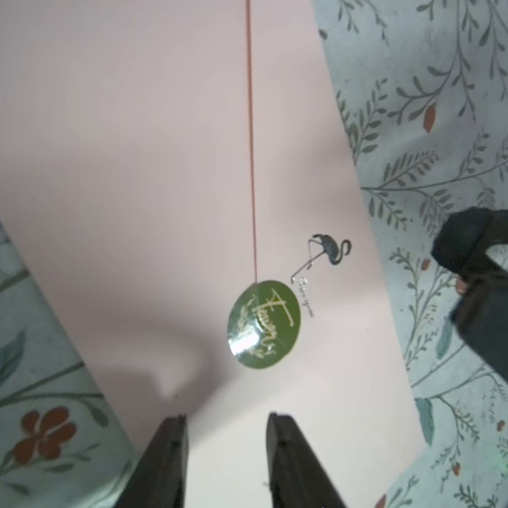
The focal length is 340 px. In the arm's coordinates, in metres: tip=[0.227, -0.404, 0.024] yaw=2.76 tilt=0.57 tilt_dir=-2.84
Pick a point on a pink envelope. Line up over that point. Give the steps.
Pink envelope: at (117, 128)
Where the gripper would land: (221, 413)
Gap right in the image: about -0.027 m
Gap up in the image: about 0.078 m
Image right, in the arm's axes = (cos(yaw), sin(yaw)) = (cos(2.76), sin(2.76)) = (-0.928, 0.372)
Image up, in the arm's axes = (-sin(yaw), cos(yaw)) = (-0.372, -0.928)
Move = gap right * image right + gap up * image up = -0.027 * (-0.928, 0.372) + 0.078 * (-0.372, -0.928) = (-0.004, -0.082) m
New position = tip + move = (0.227, -0.404) + (-0.004, -0.082) = (0.223, -0.486) m
Distance to move = sqrt((-0.004)^2 + (-0.082)^2) = 0.082 m
Lined up already (within 0.02 m)? 0.082 >= 0.02, so no
